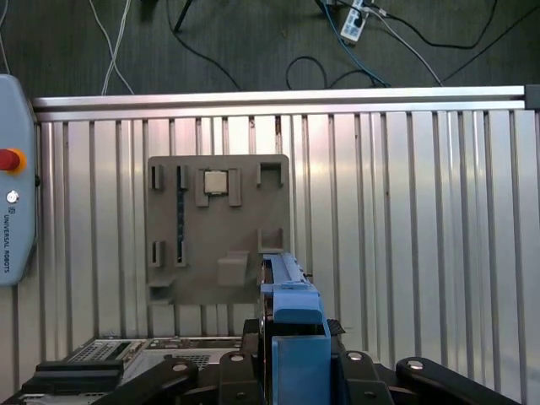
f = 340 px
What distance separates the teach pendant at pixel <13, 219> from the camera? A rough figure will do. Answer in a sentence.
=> The depth is 18 inches.
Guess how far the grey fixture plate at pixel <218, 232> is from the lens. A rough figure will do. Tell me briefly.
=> 19 inches.
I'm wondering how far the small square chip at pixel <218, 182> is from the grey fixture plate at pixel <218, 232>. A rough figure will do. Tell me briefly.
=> Close to 3 inches.
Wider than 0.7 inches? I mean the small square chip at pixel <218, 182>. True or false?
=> true
